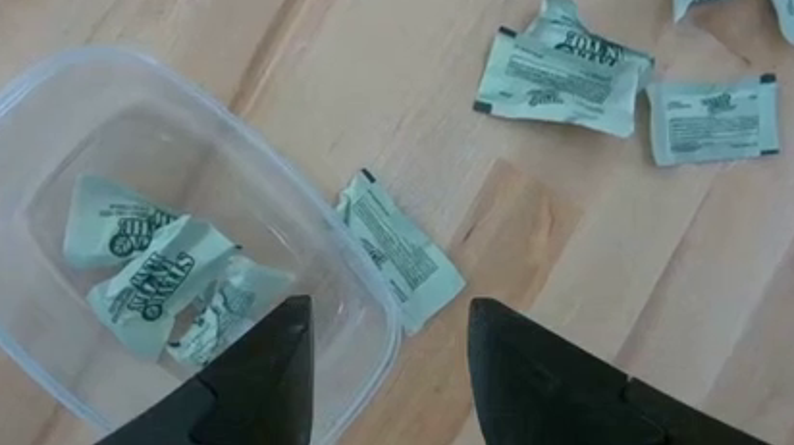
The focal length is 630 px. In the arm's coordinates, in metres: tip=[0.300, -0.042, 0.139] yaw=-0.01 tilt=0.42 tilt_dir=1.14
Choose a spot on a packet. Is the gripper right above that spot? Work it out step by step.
Packet: pixel (714, 120)
Spot straight below the gripper: (301, 277)
Gap right in the picture ≈ 0.171 m
Gap up in the picture ≈ 0.064 m
Picture right, in the arm's axes = (cos(yaw), sin(yaw)) = (cos(-0.01), sin(-0.01)) = (1.000, -0.010)
Picture up, in the arm's axes = (-sin(yaw), cos(yaw)) = (0.010, 1.000)
Move = gap right * picture right + gap up * picture up = 0.171 * (1.000, -0.010) + 0.064 * (0.010, 1.000) = (0.172, 0.062) m
Target = tip + move = (0.300, -0.042) + (0.172, 0.062) = (0.472, 0.020) m
Length of the move = sqrt(0.172^2 + 0.062^2) = 0.183 m
Lined up (within 0.02 m)? 0.183 >= 0.02, so no
